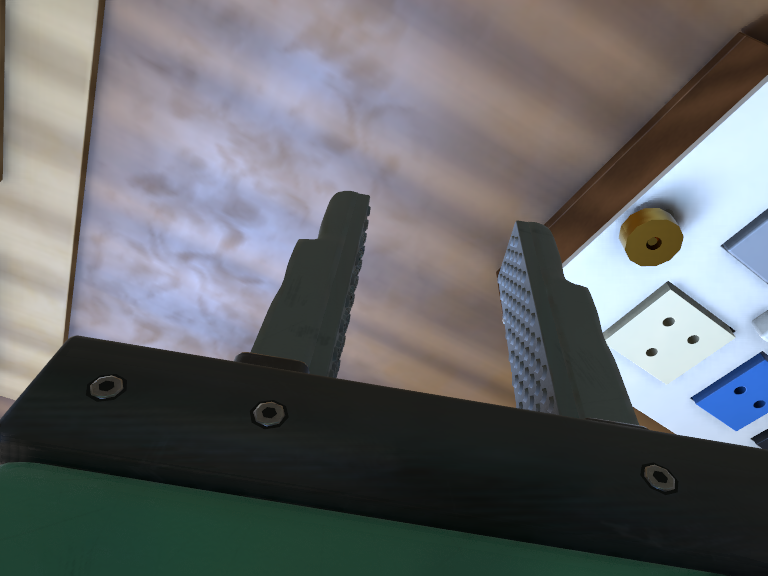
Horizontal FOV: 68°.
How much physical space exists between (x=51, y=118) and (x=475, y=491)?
33.2cm

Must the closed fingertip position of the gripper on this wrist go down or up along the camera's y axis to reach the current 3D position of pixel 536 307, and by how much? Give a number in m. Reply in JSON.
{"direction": "down", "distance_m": 0.019}

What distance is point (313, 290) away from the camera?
0.381ft

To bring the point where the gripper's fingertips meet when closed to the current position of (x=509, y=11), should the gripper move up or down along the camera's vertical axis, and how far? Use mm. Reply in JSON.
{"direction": "up", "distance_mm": 117}

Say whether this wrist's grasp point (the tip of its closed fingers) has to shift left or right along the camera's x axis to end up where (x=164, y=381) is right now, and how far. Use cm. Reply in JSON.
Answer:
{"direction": "left", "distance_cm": 4.4}

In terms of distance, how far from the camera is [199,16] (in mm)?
283

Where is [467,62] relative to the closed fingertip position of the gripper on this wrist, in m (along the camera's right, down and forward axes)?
(0.027, -0.098, 0.122)

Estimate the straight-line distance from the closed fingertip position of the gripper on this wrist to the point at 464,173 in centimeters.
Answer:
16.6

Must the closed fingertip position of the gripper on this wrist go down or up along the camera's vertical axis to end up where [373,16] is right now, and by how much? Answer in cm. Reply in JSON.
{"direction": "up", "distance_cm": 11.7}

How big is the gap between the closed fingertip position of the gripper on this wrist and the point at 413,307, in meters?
0.21

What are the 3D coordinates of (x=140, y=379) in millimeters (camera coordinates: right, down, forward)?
(-32, 12, 74)

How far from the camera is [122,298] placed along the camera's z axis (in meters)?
0.39

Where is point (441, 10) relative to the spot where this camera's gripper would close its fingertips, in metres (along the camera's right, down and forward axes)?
(0.013, -0.118, 0.109)

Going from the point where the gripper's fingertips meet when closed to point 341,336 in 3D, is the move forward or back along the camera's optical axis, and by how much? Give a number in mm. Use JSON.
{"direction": "back", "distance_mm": 48}

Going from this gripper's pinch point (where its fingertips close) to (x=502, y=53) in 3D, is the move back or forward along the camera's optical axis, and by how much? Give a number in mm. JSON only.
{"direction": "forward", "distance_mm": 118}

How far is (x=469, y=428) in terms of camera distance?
75mm

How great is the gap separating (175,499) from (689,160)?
25.8cm

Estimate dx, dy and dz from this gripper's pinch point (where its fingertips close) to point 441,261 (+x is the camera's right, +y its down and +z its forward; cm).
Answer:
(2.1, -0.2, 19.0)

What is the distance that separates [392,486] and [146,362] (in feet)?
0.12

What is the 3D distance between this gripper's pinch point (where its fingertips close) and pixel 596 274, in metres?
0.15
